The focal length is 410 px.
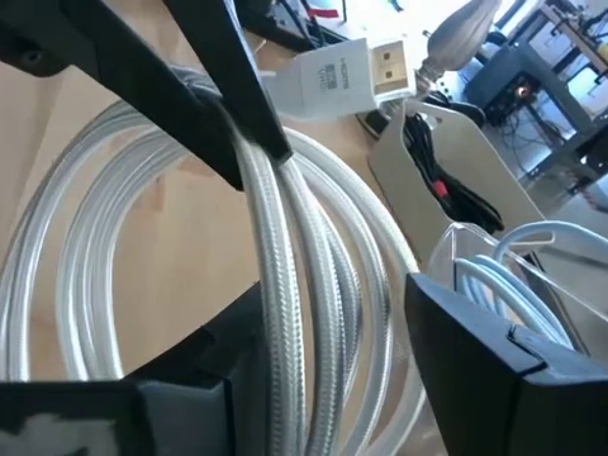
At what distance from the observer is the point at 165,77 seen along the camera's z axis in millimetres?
85

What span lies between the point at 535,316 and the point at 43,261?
11.27 inches

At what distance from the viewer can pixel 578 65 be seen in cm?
343.9

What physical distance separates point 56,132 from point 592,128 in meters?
3.501

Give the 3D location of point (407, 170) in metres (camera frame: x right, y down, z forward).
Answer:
(0.110, -0.061, 0.435)

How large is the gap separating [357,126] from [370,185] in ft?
0.355

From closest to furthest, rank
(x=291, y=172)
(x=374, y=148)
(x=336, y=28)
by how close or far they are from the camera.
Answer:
(x=291, y=172), (x=374, y=148), (x=336, y=28)

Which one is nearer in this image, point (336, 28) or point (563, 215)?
point (336, 28)

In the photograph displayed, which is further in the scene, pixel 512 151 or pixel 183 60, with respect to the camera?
pixel 512 151

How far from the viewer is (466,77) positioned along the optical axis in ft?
11.929

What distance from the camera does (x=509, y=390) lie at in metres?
0.065

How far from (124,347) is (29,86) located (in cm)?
22.1

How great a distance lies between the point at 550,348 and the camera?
0.068m

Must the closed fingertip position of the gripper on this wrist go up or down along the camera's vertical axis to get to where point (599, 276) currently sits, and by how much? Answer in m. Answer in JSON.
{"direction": "down", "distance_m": 0.316}

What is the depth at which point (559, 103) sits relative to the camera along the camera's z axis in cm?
311.7

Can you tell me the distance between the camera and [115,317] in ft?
0.823

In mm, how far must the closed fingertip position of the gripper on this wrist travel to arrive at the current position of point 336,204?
25

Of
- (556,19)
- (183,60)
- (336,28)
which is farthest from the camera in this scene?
(556,19)

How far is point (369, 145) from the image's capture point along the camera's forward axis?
1.700 feet

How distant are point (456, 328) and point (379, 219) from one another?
4.0cm

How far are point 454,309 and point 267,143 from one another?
5.3 cm

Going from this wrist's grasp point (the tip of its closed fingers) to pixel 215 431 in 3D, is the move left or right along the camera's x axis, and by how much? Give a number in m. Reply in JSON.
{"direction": "left", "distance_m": 0.025}

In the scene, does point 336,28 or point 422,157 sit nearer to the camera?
point 422,157

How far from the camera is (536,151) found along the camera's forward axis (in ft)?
11.257

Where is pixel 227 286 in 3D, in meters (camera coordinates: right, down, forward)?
(-0.055, 0.042, 0.300)

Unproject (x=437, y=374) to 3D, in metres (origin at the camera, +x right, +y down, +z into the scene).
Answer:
(0.031, 0.033, 0.094)

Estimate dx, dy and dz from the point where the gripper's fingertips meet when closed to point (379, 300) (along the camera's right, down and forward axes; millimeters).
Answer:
(6, 1, -2)
